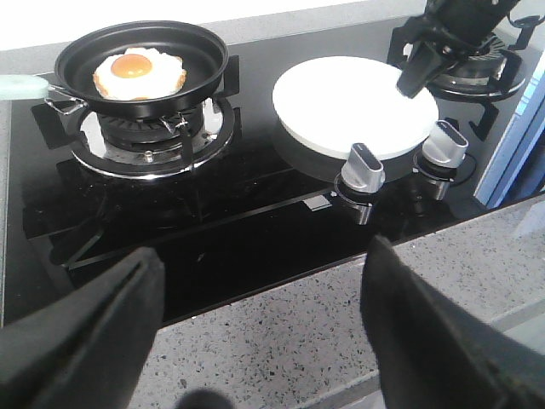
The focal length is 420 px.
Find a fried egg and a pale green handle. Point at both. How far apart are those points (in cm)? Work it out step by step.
Fried egg: pixel (142, 72), depth ≈ 41.3 cm
Pale green handle: pixel (15, 87), depth ≈ 32.9 cm
Difference in the image plane ≈ 8.0 cm
Depth difference = 41.3 − 32.9 = 8.4 cm
Straight-line distance = √(difference in the image plane² + depth difference²) = √(8.0² + 8.4²) = 11.6 cm
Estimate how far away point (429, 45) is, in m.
0.447
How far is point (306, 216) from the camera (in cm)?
38.0
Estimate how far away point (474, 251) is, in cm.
35.7
